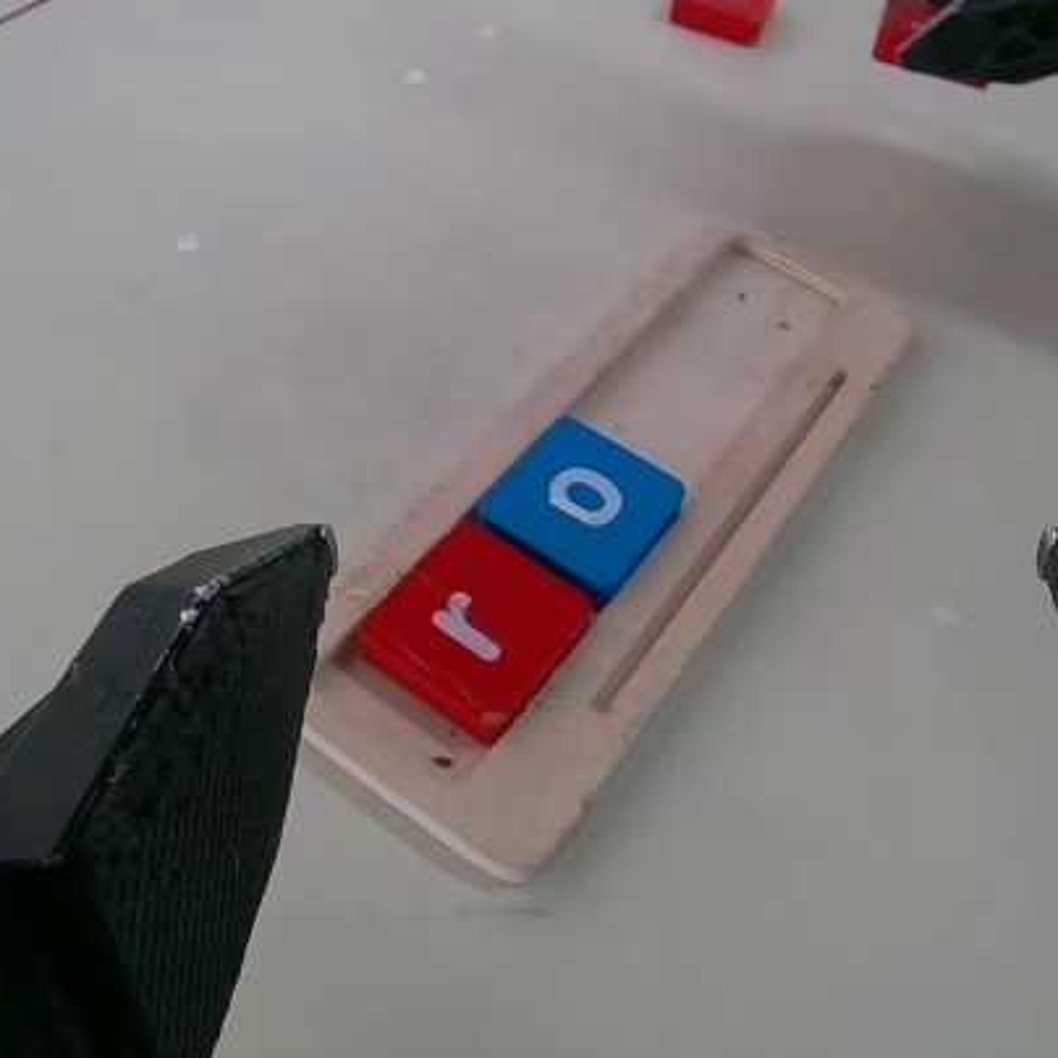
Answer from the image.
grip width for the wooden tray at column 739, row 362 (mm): 59
